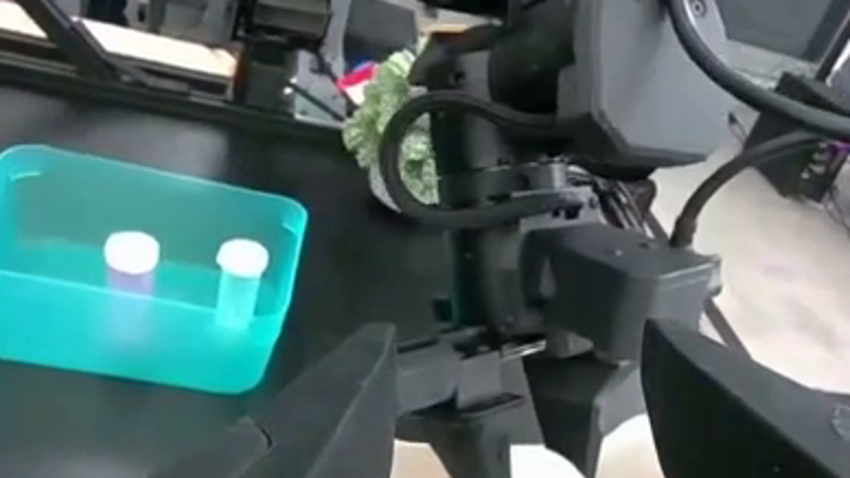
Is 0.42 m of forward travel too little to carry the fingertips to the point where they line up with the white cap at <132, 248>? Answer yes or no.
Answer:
no
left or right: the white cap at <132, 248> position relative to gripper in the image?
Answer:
left
